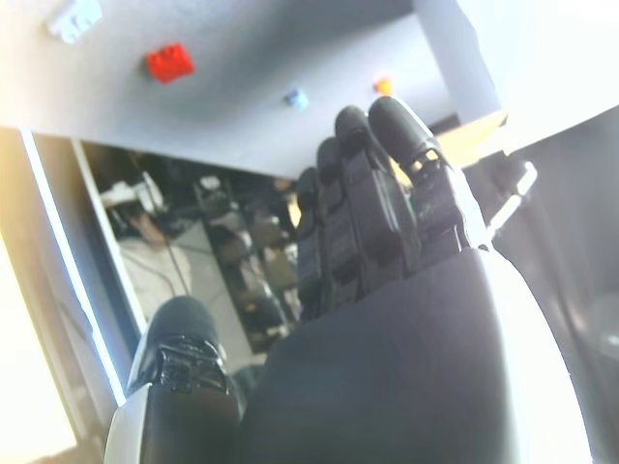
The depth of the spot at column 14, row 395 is 0.37 m.
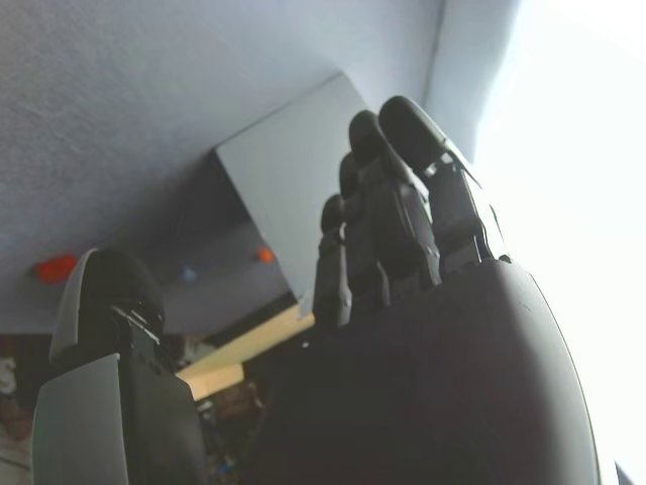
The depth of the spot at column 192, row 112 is 0.26 m.
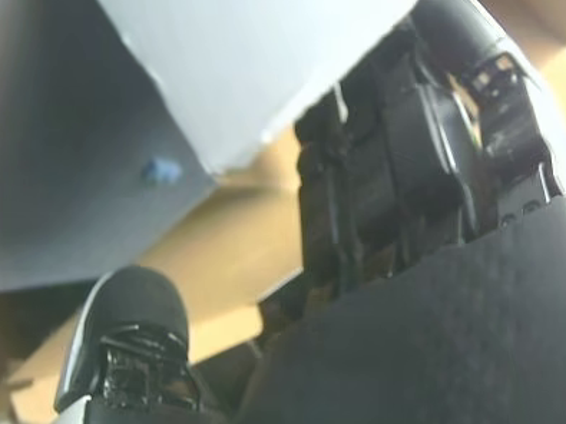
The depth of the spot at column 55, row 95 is 0.32 m.
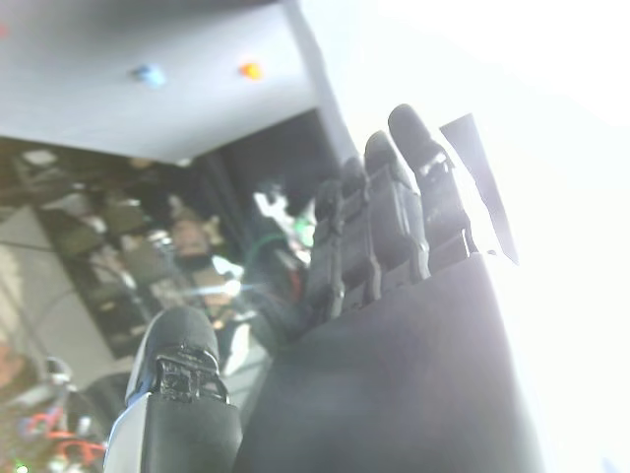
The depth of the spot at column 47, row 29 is 0.24 m.
